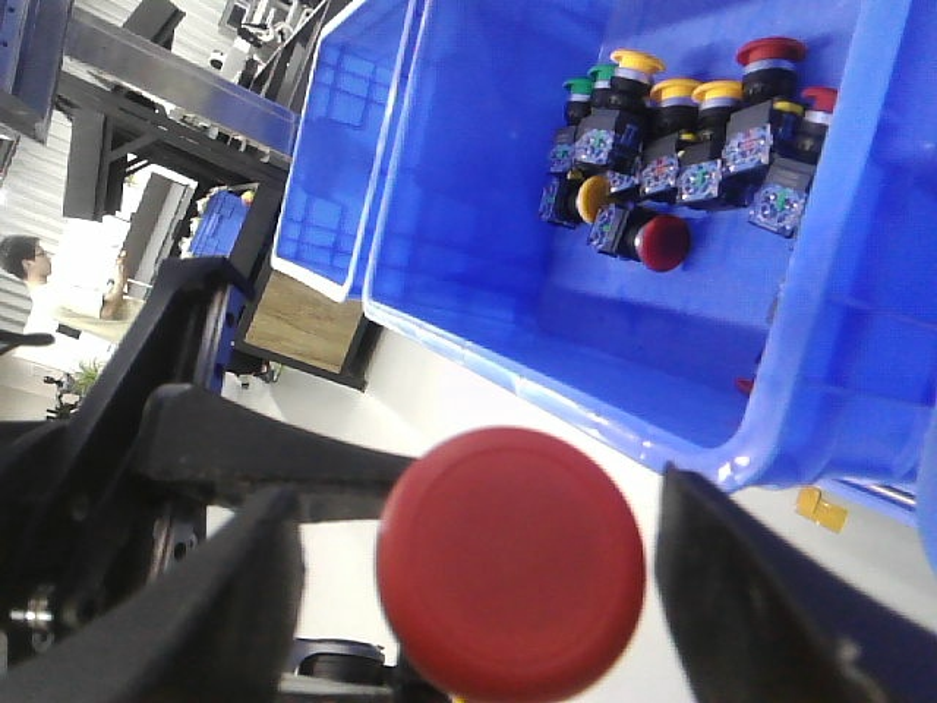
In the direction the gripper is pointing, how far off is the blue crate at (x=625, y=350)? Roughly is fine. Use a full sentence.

The forward distance from the fingertips along the approach axis to the blue crate at (x=625, y=350) is 0.39 m.

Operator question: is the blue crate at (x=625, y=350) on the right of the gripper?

Yes

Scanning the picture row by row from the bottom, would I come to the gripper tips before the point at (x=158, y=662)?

No.

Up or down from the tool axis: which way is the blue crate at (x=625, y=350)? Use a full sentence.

To aim directly at the blue crate at (x=625, y=350), the end effector must shift, in its own frame, down.

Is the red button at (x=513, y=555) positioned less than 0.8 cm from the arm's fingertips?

No

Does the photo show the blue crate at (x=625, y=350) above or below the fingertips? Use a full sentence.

The blue crate at (x=625, y=350) appears above the fingertips in the photo.

